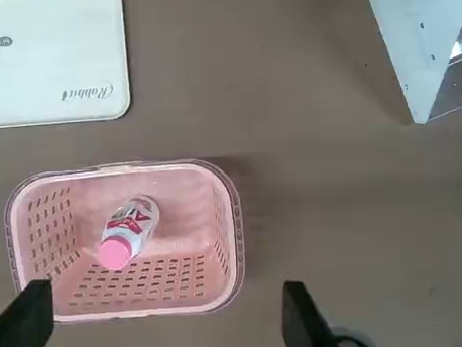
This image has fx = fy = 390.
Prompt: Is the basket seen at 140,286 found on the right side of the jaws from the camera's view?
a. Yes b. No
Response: b

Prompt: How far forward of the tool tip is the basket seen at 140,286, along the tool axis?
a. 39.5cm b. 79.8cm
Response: a

